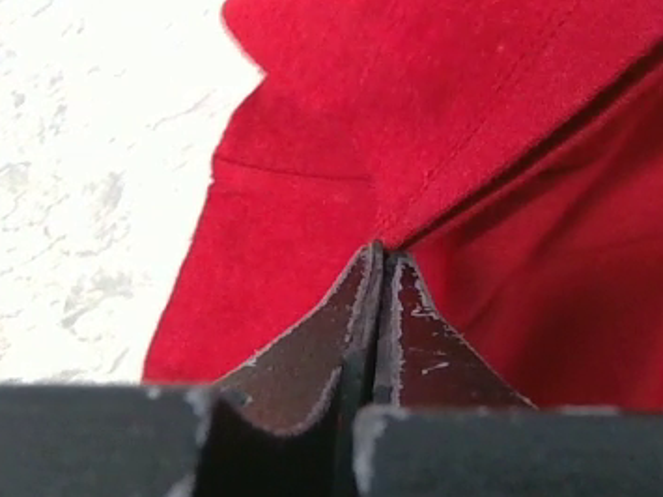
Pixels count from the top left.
the surface at (264, 275) camera distance = 211 mm
the surface at (535, 361) camera distance = 190 mm
the surface at (98, 337) camera distance = 239 mm
the surface at (174, 369) camera distance = 222 mm
the surface at (187, 298) camera distance = 221 mm
the surface at (277, 172) camera distance = 211 mm
